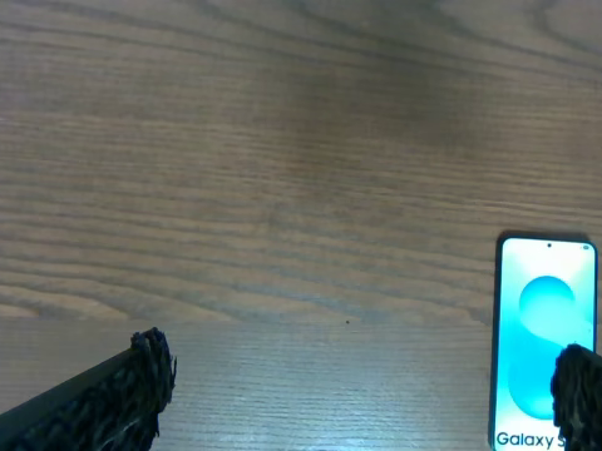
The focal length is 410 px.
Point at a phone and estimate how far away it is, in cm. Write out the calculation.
Location: (544, 308)
Edges: (493, 340), (595, 345)
Apparent span = √((595 − 493)² + (345 − 340)²) = 102 px
Real span ≈ 7.6 cm
Depth = focal length × real span ÷ apparent span = 410 × 7.6 ÷ 102 = 30.5 cm
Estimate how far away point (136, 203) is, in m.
0.286
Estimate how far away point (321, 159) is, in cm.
30.0
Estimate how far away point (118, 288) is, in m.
0.280
